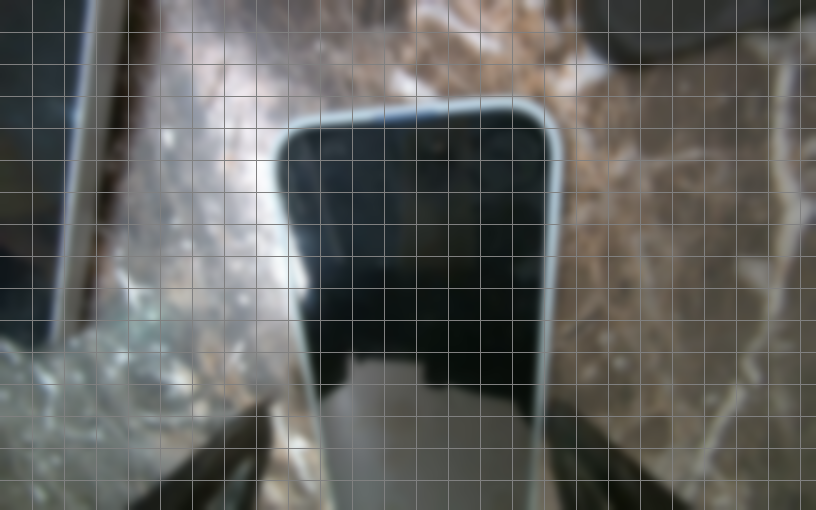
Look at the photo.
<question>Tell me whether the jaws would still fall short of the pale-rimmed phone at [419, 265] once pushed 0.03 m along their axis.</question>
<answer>no</answer>
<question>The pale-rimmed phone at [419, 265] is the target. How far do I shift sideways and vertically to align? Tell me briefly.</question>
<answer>Move the gripper 0.004 m right and 0.047 m up.</answer>
